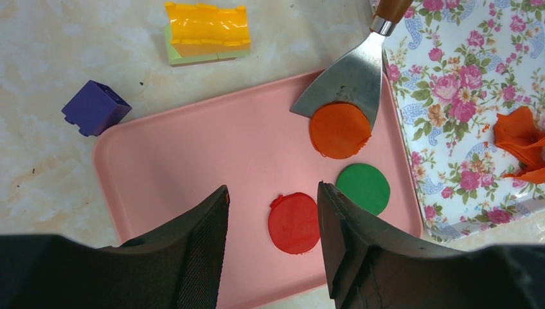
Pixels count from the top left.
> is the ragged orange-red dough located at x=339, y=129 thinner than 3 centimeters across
No
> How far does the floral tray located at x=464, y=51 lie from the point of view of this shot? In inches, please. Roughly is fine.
Depth: 12 inches.
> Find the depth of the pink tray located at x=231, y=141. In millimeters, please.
Its depth is about 288 millimeters.
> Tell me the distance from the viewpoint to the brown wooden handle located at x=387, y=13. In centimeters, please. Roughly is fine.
Estimated at 21 centimeters.
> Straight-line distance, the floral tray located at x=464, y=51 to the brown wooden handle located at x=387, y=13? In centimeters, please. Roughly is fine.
About 15 centimeters apart.
